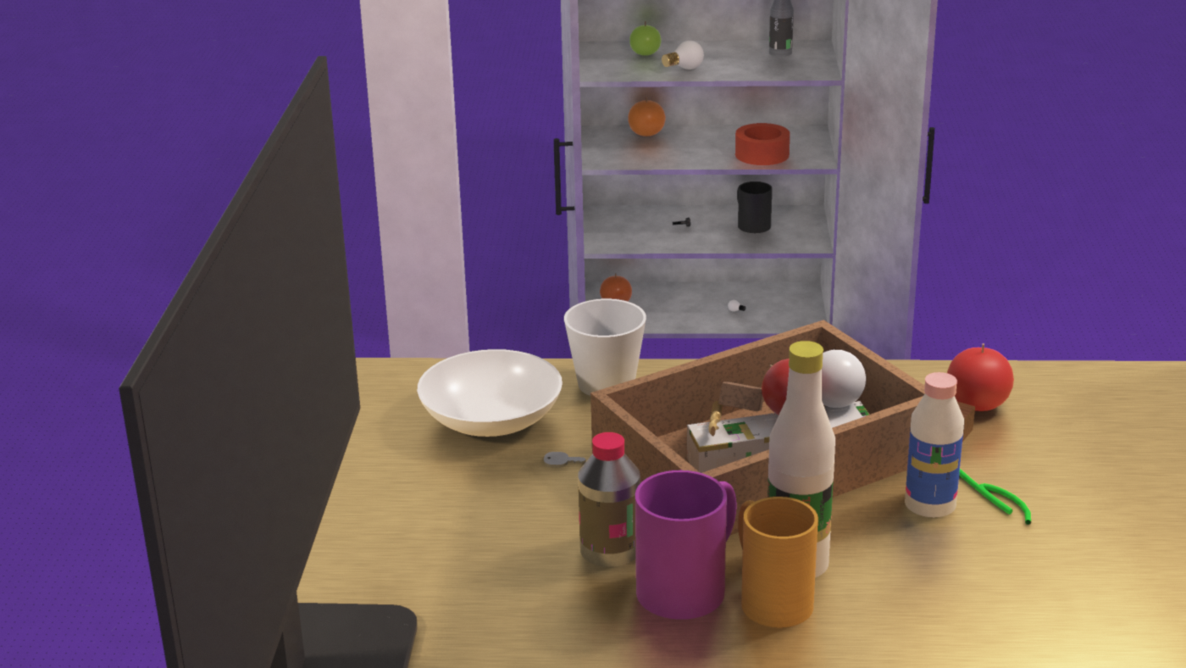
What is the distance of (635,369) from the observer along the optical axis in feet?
6.369

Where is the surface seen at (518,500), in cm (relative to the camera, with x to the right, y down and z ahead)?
(-7.6, 16.9, 176.1)

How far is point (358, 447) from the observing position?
73.12 inches

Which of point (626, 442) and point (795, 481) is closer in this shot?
point (795, 481)

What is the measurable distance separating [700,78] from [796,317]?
0.601 m

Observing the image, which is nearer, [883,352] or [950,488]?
[950,488]

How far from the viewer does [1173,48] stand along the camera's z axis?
521.1 centimetres

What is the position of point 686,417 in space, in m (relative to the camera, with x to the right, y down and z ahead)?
(0.101, 0.090, 1.868)

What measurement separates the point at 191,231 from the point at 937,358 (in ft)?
5.946

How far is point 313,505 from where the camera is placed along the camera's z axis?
1.513 m

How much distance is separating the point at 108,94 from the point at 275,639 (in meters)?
3.953

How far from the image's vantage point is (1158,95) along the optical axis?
4.871m

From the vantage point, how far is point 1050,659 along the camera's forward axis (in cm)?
152.4

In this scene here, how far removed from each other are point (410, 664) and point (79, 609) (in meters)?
1.520

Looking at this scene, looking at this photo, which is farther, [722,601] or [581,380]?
[581,380]

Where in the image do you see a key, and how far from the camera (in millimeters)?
[561, 459], 1820 millimeters

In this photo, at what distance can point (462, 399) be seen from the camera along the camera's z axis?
1.929 m

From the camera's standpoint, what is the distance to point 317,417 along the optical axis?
1522mm
